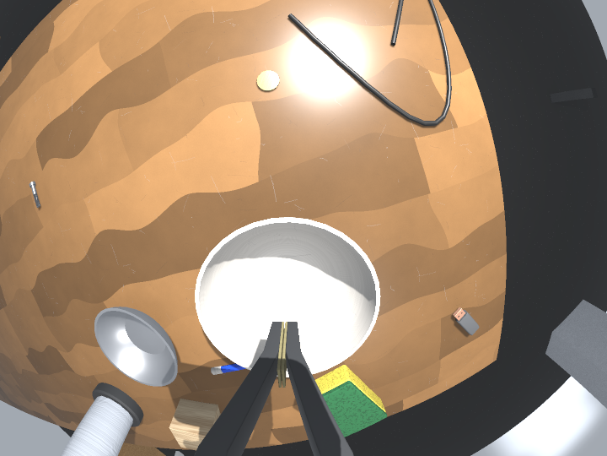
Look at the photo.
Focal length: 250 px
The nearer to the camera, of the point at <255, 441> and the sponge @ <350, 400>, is the sponge @ <350, 400>.
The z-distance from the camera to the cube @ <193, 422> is 0.21 m.
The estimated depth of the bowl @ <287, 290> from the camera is 0.21 m.
